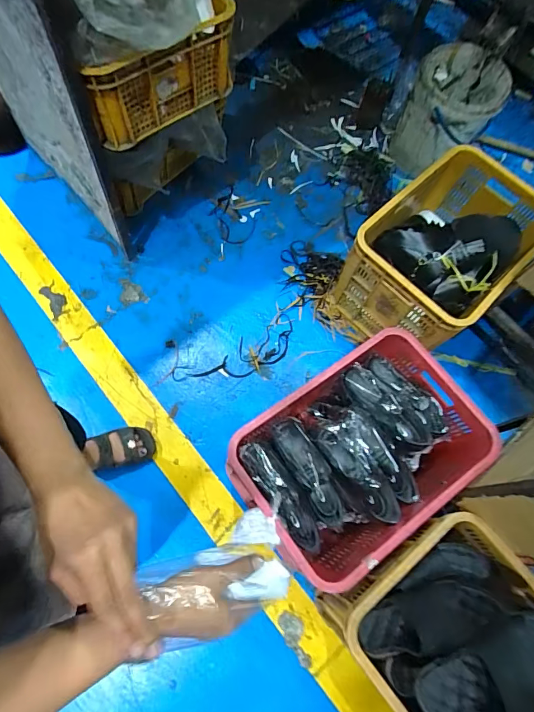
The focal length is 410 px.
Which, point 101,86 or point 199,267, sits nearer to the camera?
point 101,86

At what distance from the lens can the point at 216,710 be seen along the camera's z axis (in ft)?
3.109

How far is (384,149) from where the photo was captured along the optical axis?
1634mm

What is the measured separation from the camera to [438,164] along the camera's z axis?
123.7 centimetres

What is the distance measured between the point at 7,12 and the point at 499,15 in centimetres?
196.0

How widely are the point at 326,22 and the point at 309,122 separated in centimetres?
64.0

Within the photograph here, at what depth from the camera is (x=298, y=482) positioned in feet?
2.863

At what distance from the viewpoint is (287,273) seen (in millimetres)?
1375

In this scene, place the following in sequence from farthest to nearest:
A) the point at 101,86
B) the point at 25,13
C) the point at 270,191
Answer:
the point at 270,191, the point at 101,86, the point at 25,13

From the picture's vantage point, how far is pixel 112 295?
1.254 meters

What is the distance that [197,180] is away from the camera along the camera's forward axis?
1435 millimetres

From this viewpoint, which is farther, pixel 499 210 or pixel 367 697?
pixel 499 210

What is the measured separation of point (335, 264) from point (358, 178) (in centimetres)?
42.0

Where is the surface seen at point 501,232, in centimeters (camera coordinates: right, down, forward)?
(69.5, -36.9, 127.6)

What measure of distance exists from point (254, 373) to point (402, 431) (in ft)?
1.502

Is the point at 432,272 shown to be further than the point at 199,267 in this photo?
No

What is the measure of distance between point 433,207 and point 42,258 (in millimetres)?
1305

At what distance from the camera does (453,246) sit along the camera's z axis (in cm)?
119.4

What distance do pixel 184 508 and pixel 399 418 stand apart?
60.1 cm

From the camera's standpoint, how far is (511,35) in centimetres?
170.6

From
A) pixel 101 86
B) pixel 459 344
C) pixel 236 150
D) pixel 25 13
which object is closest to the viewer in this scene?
pixel 25 13

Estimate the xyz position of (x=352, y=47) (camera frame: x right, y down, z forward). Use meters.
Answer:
(0.392, -1.437, 1.958)

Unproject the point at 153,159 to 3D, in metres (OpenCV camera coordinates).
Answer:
(-0.320, -0.548, 1.130)
